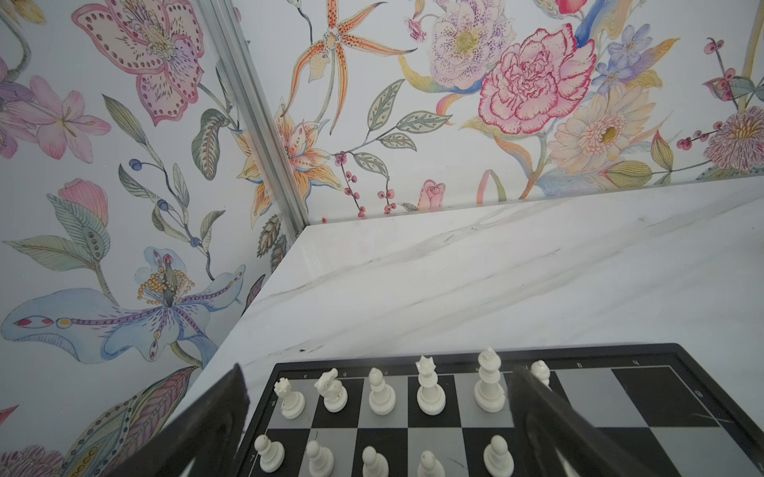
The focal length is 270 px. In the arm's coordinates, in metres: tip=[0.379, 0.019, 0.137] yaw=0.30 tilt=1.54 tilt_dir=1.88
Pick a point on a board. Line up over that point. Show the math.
Board: pixel (643, 393)
Going straight down, the gripper lands: below the picture
Gap right in the picture ≈ 0.162 m
Gap up in the picture ≈ 0.051 m
Picture right, in the arm's axes = (cos(yaw), sin(yaw)) = (cos(0.30), sin(0.30)) = (0.955, 0.296)
Picture up, in the arm's axes = (-sin(yaw), cos(yaw)) = (-0.296, 0.955)
Move = gap right × picture right + gap up × picture up = 0.162 × (0.955, 0.296) + 0.051 × (-0.296, 0.955) = (0.140, 0.097) m
Goal = tip + move = (0.379, 0.019) + (0.140, 0.097) = (0.519, 0.116) m
Distance to move = √(0.140² + 0.097²) = 0.170 m
Already lined up (within 0.02 m)? 0.170 ≥ 0.02, so no
